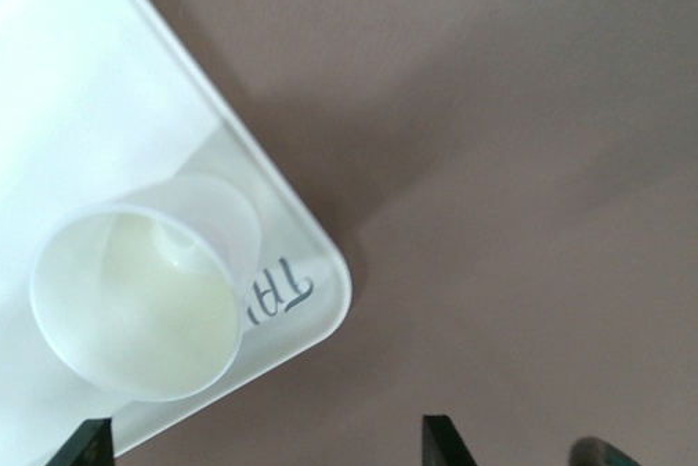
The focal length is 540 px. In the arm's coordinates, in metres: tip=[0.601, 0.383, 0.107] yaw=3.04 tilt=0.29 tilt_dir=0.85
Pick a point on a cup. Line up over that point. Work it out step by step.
Cup: pixel (163, 246)
Spot straight below the gripper: (314, 282)
Offset right in the image: about -0.075 m
Offset up in the image: about 0.015 m
Image right, in the arm's axes = (cos(yaw), sin(yaw)) = (cos(3.04), sin(3.04)) = (-0.995, 0.101)
Image up, in the arm's axes = (-sin(yaw), cos(yaw)) = (-0.101, -0.995)
Move = offset right * image right + offset up * image up = -0.075 * (-0.995, 0.101) + 0.015 * (-0.101, -0.995) = (0.073, -0.022) m
Goal = tip + move = (0.601, 0.383) + (0.073, -0.022) = (0.674, 0.361) m
Length of the move = sqrt(0.073^2 + (-0.022)^2) = 0.076 m
Lined up before the move (within 0.02 m)? 0.076 >= 0.02, so no
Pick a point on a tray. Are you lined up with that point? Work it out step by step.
Tray: pixel (49, 97)
Spot straight below the gripper: (314, 282)
Offset right in the image: about -0.124 m
Offset up in the image: about 0.088 m
Image right, in the arm's axes = (cos(yaw), sin(yaw)) = (cos(3.04), sin(3.04)) = (-0.995, 0.101)
Image up, in the arm's axes = (-sin(yaw), cos(yaw)) = (-0.101, -0.995)
Move = offset right * image right + offset up * image up = -0.124 * (-0.995, 0.101) + 0.088 * (-0.101, -0.995) = (0.114, -0.100) m
Goal = tip + move = (0.601, 0.383) + (0.114, -0.100) = (0.715, 0.283) m
Length of the move = sqrt(0.114^2 + (-0.100)^2) = 0.152 m
Lined up (within 0.02 m)? 0.152 >= 0.02, so no
